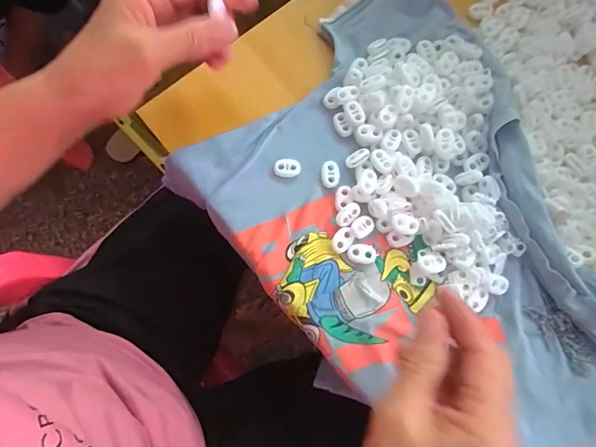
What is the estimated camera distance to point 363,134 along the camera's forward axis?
0.328 metres

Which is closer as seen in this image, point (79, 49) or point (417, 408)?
point (417, 408)

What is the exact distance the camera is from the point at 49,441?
0.712 ft

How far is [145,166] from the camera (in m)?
0.927

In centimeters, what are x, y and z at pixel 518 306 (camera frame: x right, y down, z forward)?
(17.1, 6.4, 30.1)

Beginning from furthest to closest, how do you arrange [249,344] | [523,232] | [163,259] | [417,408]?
[249,344] > [163,259] > [523,232] > [417,408]

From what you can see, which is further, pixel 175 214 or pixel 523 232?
pixel 175 214

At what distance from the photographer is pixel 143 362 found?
0.380 meters

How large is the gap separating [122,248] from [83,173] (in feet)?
1.836

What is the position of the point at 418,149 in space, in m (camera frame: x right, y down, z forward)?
(0.101, -0.062, 0.324)

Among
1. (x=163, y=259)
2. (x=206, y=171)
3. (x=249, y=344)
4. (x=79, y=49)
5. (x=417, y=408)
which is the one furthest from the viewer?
(x=249, y=344)

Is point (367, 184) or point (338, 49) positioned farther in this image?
point (338, 49)

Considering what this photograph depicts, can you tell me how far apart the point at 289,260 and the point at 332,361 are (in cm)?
8.5

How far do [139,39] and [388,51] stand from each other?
0.685 ft

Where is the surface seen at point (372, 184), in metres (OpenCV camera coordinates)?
(0.060, -0.031, 0.315)

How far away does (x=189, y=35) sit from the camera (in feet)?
0.859

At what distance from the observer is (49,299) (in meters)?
0.404

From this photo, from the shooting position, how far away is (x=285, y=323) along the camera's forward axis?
0.780 meters

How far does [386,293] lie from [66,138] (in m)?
0.269

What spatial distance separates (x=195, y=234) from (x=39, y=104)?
0.710 ft

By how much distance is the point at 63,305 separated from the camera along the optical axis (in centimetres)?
40.5

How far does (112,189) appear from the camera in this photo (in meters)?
0.922

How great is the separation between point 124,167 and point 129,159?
2.1 cm
